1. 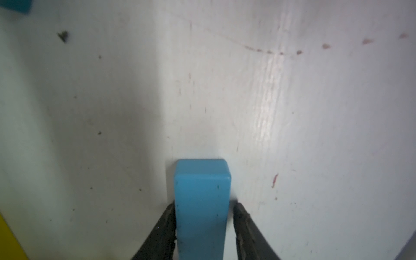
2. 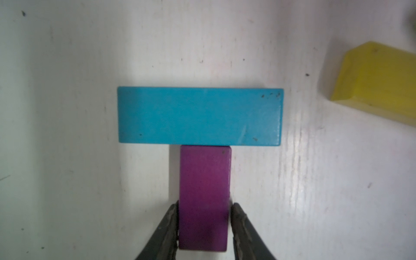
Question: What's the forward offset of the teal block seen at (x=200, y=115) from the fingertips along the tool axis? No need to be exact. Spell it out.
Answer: one centimetre

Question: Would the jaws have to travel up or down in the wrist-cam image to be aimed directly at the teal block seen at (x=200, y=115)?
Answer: up

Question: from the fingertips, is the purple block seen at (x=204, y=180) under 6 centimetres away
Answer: yes

